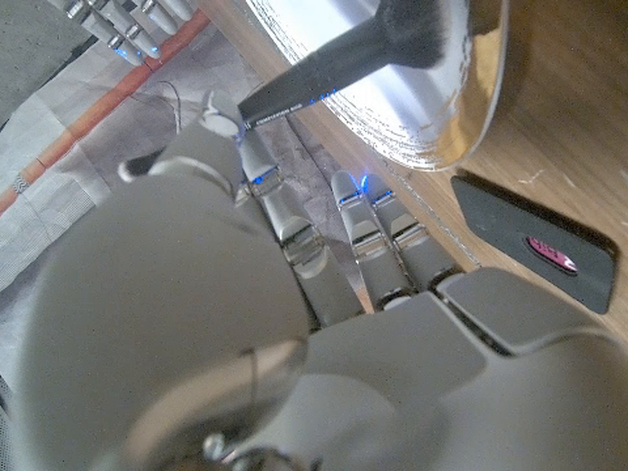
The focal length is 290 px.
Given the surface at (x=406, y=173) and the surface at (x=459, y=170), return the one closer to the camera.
surface at (x=459, y=170)
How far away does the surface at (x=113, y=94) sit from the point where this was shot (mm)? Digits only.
700
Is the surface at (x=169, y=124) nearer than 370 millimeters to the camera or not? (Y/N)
N
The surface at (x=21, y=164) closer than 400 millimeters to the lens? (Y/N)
N
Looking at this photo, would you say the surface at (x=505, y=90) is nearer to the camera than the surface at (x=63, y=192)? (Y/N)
Y
